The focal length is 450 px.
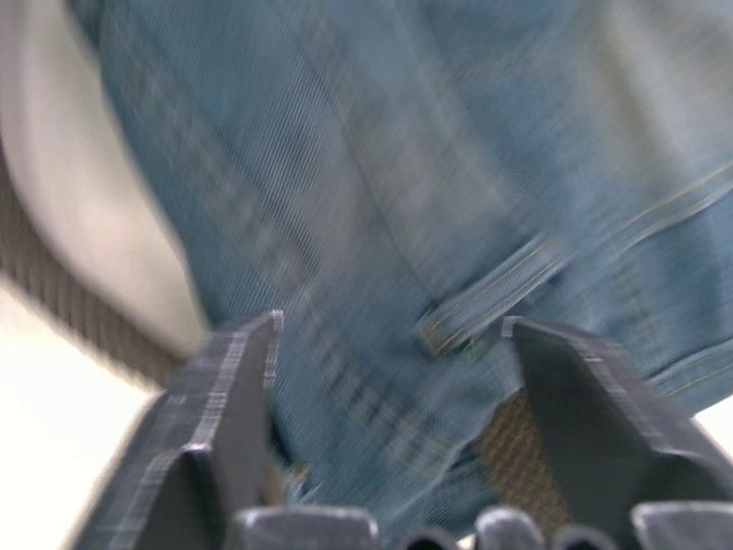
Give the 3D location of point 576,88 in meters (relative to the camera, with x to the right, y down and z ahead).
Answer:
(0.090, -0.079, 0.193)

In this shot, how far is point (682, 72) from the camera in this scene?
207mm

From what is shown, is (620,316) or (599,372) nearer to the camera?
(599,372)

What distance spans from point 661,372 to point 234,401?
0.183 metres

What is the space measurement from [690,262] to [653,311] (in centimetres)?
2.9

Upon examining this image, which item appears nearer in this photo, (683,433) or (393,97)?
(683,433)

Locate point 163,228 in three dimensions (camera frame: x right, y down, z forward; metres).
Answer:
(-0.071, -0.015, 0.155)

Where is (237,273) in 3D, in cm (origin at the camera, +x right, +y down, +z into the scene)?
(-4.2, 0.0, 14.7)

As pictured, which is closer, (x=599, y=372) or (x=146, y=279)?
(x=599, y=372)

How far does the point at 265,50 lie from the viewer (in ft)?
0.475

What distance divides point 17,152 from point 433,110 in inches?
5.78

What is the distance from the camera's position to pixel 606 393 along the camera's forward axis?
68 mm

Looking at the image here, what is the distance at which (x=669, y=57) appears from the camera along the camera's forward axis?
0.207 metres

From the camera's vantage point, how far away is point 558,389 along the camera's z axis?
0.270ft

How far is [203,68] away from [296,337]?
92mm

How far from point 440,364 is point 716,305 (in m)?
0.131

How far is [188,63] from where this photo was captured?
5.62 inches

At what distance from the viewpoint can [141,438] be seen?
0.198ft

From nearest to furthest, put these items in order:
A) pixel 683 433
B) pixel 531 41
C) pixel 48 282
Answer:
pixel 683 433 → pixel 48 282 → pixel 531 41

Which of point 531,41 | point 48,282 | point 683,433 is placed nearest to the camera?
point 683,433

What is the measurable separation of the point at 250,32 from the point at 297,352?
10.5 cm

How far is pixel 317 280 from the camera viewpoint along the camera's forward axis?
152mm

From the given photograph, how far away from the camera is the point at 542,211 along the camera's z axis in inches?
6.99
